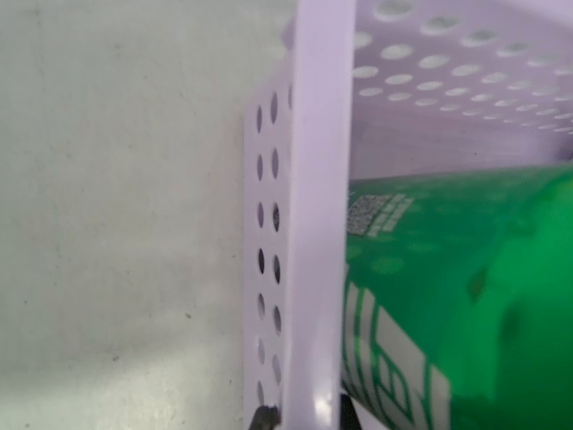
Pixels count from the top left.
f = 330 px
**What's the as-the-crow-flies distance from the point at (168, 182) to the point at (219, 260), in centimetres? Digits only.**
3.4

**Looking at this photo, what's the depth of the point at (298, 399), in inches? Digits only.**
2.3

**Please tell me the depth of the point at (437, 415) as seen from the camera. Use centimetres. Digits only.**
6.3

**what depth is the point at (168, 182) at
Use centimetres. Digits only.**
11.9

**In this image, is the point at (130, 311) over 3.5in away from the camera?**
Yes

